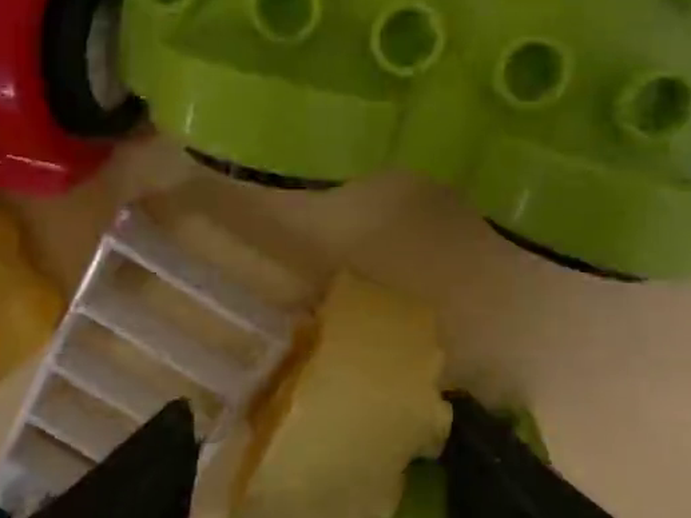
on the wrist cam picture how far up or down is the yellow block at (353, 397) from where the fingers aim
(in centimeters) Count down as positive.
-1.2
Which way is the yellow block at (353, 397) from the fingertips, left or right, and how far? (in centimeters) Use signs: + is right.
0.5
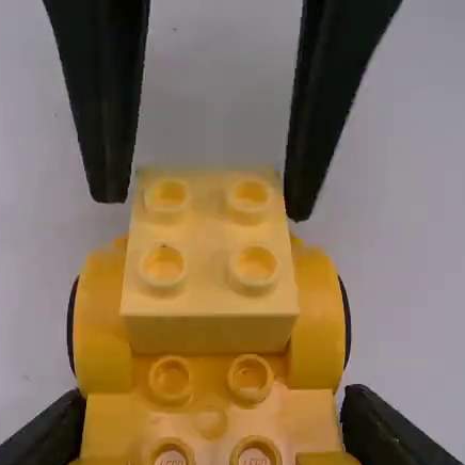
on the wrist cam picture how far up or down is the pale yellow block from where the fingers aim
(in centimeters) Positive means down.
-4.0
Which way is the pale yellow block from the fingertips, left or right, and how far? (in centimeters) Use signs: + is right.
-0.2
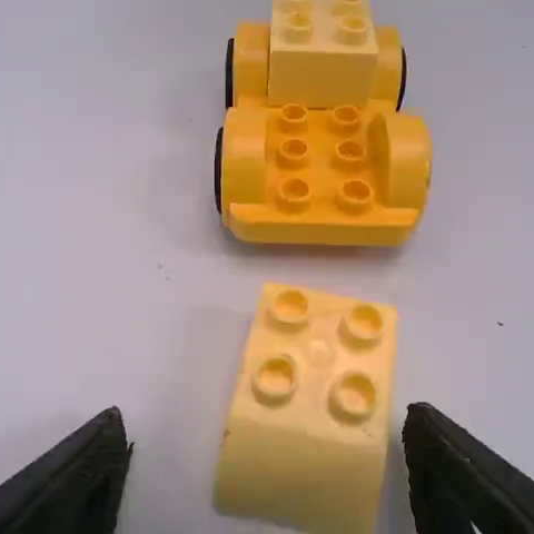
on the wrist cam picture how far up or down is the pale-yellow brick at (322, 61) from where the fingers aim
(in centimeters) Use signs: + is down.
-7.2
Which way is the pale-yellow brick at (322, 61) from the fingertips, left or right, and how far? (in centimeters) Use signs: + is right.
1.6
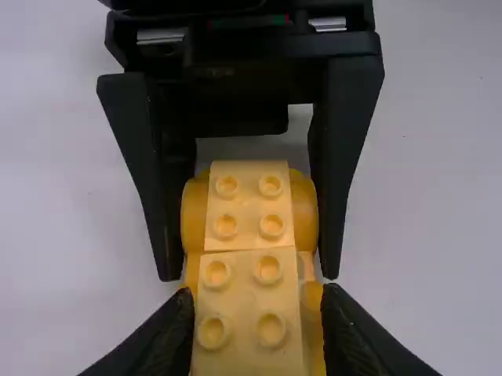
on the wrist cam picture how far up or down is the yellow block at (249, 294) from where the fingers aim
(in centimeters) Count down as positive.
-0.3
Which way is the yellow block at (249, 294) from the fingertips, left or right, and how far? (in centimeters) Count right as positive.
-0.3
